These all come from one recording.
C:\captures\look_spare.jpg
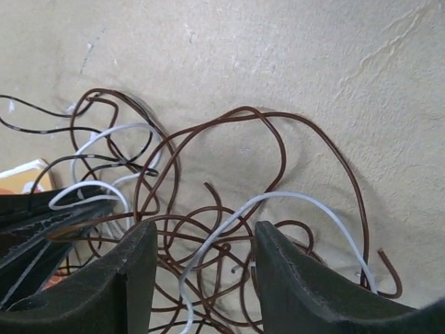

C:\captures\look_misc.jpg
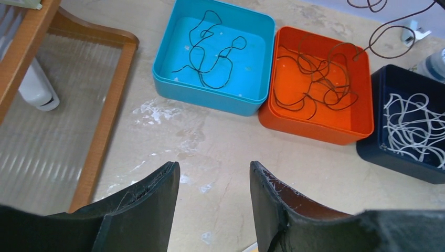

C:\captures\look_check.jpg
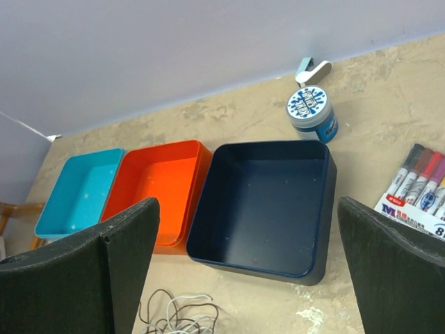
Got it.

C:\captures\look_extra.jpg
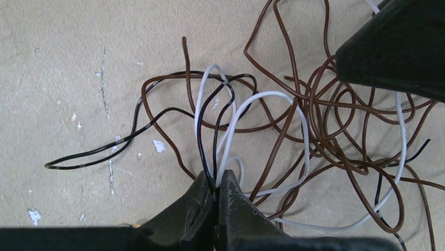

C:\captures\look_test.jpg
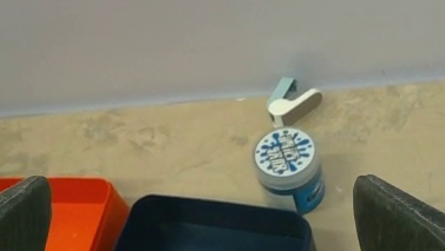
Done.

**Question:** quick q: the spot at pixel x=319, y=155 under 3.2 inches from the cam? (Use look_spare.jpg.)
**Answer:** No.

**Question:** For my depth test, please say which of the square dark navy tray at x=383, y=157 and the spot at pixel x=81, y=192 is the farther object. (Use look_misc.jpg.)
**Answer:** The square dark navy tray at x=383, y=157.

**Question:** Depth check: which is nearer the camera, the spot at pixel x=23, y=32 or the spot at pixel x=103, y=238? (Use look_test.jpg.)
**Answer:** The spot at pixel x=103, y=238.

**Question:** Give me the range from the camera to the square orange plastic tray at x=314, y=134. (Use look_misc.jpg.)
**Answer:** 15.4 inches.

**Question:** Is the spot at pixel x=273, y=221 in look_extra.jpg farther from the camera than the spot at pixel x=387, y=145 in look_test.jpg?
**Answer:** No.

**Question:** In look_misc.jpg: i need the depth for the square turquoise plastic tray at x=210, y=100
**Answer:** 14.5 inches.

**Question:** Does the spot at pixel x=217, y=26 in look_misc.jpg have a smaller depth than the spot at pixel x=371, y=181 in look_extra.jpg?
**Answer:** No.

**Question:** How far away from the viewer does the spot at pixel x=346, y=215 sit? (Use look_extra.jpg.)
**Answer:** 6.3 inches.

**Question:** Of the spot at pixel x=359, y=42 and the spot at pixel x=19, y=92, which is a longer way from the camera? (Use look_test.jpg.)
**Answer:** The spot at pixel x=19, y=92.

